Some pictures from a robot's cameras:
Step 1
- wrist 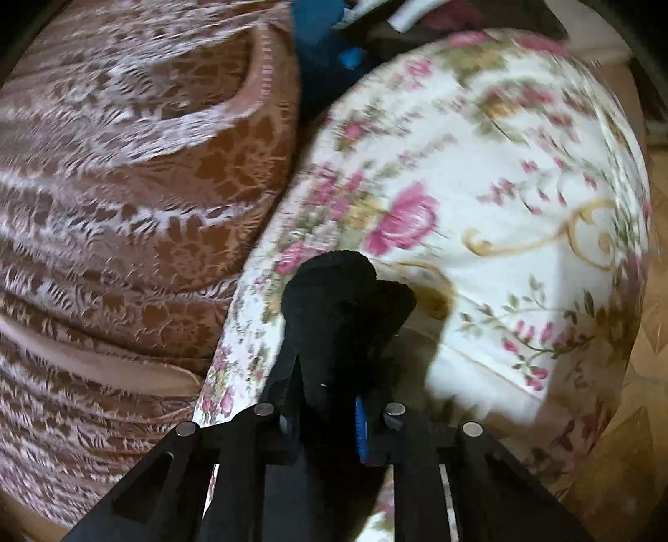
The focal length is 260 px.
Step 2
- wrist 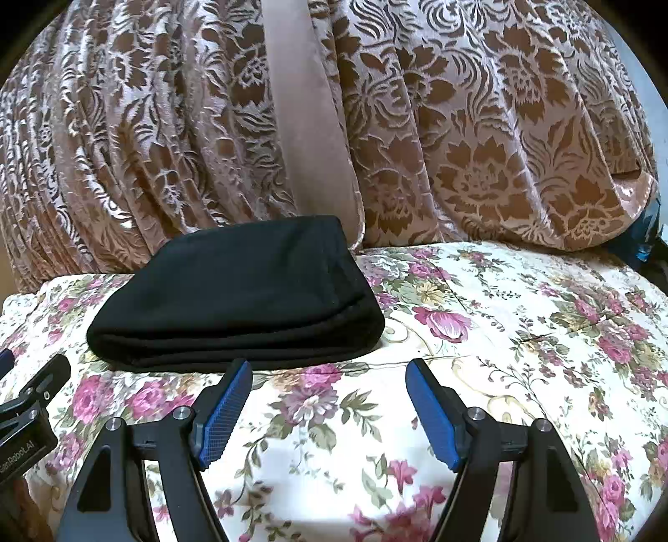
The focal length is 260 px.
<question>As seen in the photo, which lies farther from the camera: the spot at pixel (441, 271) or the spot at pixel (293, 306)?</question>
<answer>spot at pixel (441, 271)</answer>
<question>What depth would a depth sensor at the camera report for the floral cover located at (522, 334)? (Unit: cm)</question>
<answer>22.5</answer>
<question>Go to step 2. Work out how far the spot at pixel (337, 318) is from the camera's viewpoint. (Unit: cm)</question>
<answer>20.6</answer>
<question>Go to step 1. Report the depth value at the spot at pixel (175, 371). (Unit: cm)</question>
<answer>49.5</answer>
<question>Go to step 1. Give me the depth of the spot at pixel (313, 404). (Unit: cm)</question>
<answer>9.4</answer>
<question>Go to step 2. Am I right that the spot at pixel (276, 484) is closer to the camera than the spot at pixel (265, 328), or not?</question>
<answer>Yes</answer>
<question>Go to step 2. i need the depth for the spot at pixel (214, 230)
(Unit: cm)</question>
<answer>34.0</answer>
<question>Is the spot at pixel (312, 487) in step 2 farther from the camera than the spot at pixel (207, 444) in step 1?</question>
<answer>Yes</answer>
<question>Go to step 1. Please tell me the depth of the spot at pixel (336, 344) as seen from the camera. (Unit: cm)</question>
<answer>9.6</answer>
